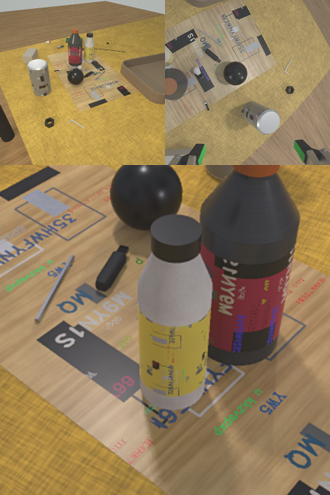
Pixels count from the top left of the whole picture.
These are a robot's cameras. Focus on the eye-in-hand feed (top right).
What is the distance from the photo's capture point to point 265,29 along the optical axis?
48.4cm

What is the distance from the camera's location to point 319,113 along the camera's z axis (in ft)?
4.805

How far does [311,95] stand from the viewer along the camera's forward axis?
1.404 metres

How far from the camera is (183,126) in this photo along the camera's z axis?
16.25 inches

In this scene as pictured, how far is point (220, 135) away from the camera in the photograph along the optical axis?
0.454 metres

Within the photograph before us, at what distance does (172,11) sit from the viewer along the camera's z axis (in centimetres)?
37.9

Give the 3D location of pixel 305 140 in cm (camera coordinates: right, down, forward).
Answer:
(58.6, 58.1, 142.4)

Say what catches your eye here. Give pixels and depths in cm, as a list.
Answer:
- plug (212, 55): 41.9 cm
- bottle (171, 84): 24.7 cm
- can (261, 117): 36.2 cm
- bulb (197, 72): 40.2 cm
- ball (235, 73): 39.1 cm
- bolt (206, 105): 42.7 cm

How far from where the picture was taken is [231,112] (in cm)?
46.3

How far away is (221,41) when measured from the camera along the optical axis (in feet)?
1.435

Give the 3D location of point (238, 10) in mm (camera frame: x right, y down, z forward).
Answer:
(-28, -222, 448)
